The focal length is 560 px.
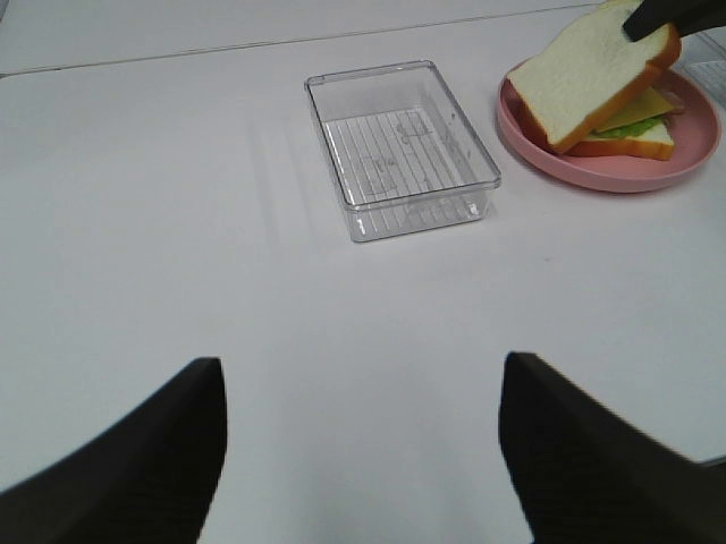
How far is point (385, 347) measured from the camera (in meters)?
0.411

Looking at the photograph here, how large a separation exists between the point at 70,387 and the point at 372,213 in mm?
253

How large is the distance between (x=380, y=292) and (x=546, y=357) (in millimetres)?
131

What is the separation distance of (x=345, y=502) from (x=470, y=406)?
0.340 ft

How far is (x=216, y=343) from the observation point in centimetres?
41.3

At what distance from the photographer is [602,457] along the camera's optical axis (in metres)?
0.079

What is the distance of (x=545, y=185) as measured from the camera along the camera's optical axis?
20.65 inches

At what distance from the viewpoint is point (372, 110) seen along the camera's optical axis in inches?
23.51

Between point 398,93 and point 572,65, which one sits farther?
point 398,93

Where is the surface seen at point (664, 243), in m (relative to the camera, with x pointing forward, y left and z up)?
(0.478, -0.257, 0.004)

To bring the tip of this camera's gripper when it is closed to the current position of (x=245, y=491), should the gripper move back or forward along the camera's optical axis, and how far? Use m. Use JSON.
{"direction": "forward", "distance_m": 0.224}

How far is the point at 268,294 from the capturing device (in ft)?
1.453

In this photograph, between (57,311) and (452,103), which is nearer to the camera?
(57,311)

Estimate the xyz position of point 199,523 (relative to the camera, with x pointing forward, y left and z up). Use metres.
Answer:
(0.104, 0.030, -0.051)

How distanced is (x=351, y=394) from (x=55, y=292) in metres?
0.249

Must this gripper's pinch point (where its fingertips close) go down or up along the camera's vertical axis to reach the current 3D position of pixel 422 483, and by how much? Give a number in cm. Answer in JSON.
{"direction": "down", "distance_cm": 11.4}

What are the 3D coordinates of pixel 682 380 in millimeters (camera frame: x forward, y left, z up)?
(394, -224, -93)

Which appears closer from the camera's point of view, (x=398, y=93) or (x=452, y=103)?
(x=452, y=103)

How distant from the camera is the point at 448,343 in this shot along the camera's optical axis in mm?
413

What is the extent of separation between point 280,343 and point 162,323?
0.092 metres

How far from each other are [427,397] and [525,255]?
0.158 metres

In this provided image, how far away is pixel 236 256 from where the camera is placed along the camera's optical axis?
1.535 ft

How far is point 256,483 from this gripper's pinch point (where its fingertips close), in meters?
0.262

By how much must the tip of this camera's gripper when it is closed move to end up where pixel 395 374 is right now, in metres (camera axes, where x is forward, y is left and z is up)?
(0.276, -0.024, -0.059)

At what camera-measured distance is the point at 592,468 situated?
0.081 metres

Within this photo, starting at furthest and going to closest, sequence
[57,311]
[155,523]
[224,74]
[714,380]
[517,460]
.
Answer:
[224,74]
[57,311]
[714,380]
[517,460]
[155,523]

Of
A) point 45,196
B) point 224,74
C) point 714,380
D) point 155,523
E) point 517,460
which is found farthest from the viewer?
point 224,74
